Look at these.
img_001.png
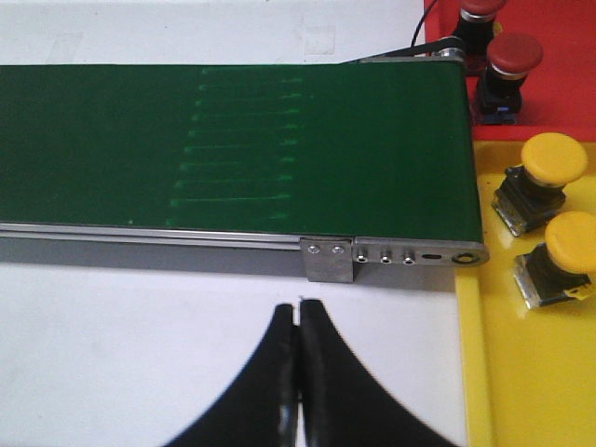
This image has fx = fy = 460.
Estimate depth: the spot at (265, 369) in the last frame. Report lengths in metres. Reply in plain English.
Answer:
0.081 meters.
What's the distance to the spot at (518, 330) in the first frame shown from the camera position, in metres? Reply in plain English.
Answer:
I'd say 0.309 meters.
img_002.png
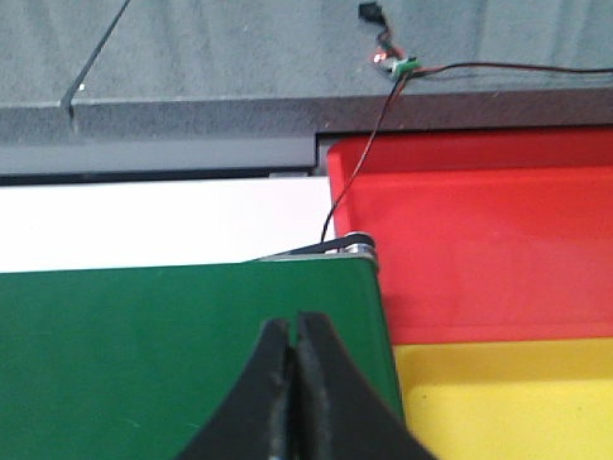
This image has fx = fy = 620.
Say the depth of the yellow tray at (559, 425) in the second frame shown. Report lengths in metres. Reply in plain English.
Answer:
Close to 0.401 meters.
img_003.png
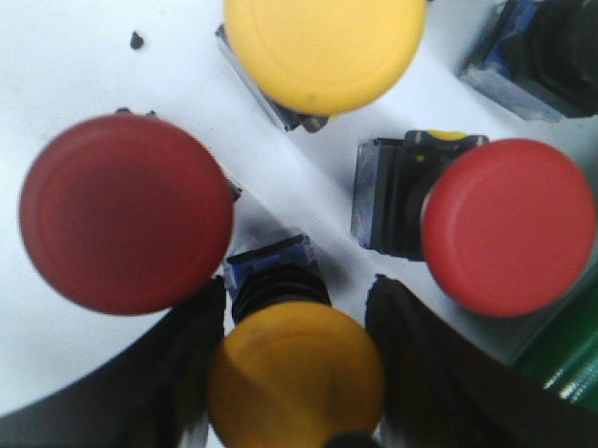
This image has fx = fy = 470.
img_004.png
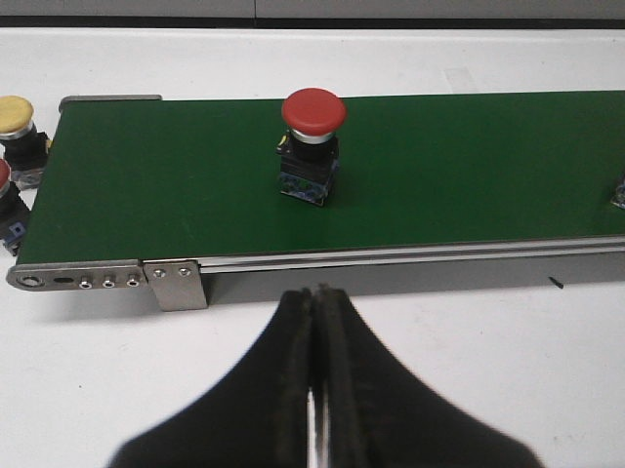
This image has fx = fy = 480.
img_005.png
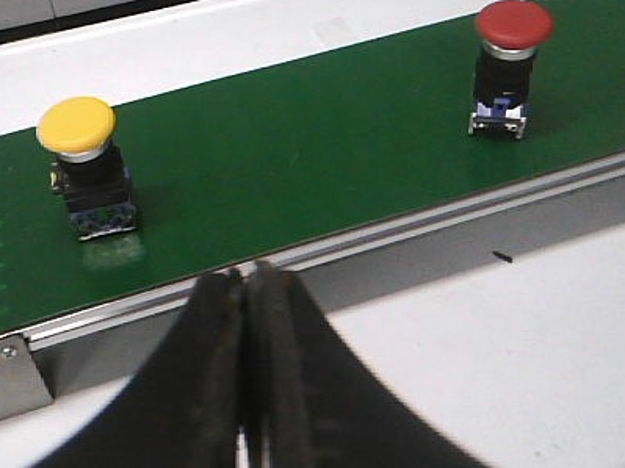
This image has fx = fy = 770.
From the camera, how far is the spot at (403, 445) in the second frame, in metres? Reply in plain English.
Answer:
Depth: 0.074 meters.
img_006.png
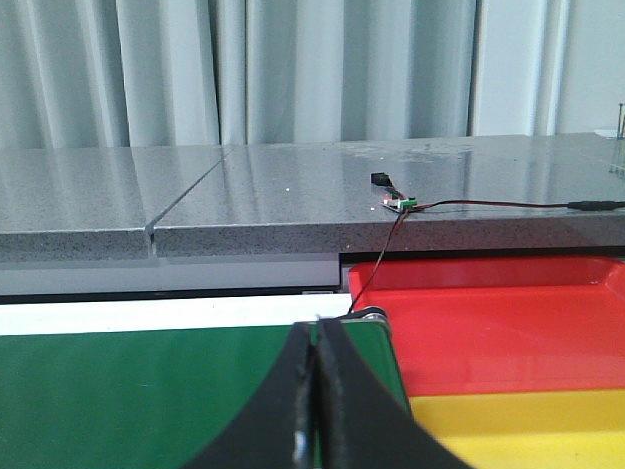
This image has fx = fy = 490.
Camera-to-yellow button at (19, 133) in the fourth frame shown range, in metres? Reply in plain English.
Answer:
The yellow button at (19, 133) in the fourth frame shown sits about 0.364 meters away.
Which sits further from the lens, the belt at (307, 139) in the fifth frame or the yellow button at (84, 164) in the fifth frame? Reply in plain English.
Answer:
Probably the belt.
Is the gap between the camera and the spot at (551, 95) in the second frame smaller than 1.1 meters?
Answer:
yep
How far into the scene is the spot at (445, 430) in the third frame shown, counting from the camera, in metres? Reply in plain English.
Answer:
I'd estimate 0.075 meters.
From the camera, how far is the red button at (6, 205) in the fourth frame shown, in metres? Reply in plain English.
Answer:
Roughly 0.343 meters.
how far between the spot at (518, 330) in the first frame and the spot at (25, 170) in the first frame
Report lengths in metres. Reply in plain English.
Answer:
Close to 0.361 meters.
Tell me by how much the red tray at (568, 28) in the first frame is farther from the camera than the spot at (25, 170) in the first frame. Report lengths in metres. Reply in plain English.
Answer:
0.104 meters farther.
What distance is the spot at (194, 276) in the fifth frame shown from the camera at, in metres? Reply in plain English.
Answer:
Its depth is about 0.399 meters.
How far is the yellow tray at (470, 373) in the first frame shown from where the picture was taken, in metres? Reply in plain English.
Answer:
Roughly 0.279 meters from the viewpoint.
